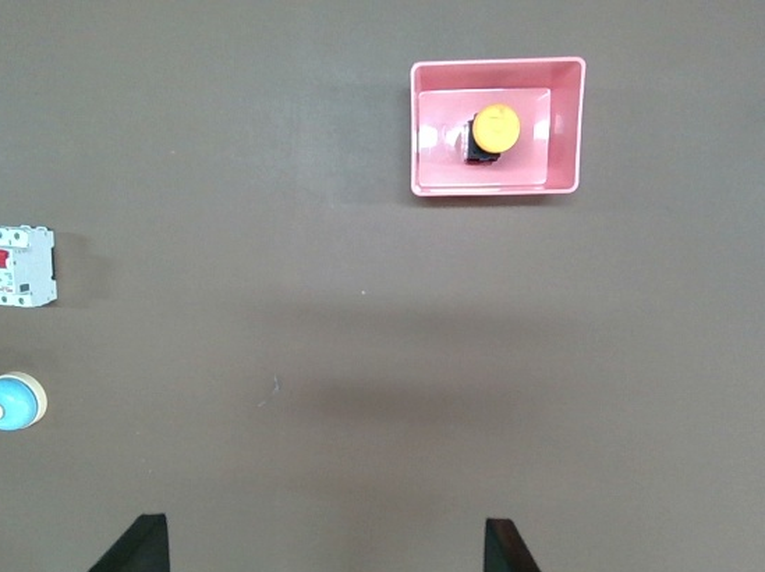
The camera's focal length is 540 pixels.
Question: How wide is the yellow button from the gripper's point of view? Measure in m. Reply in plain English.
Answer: Maybe 0.040 metres.

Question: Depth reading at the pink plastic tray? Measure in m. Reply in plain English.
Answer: 0.503 metres from the camera.

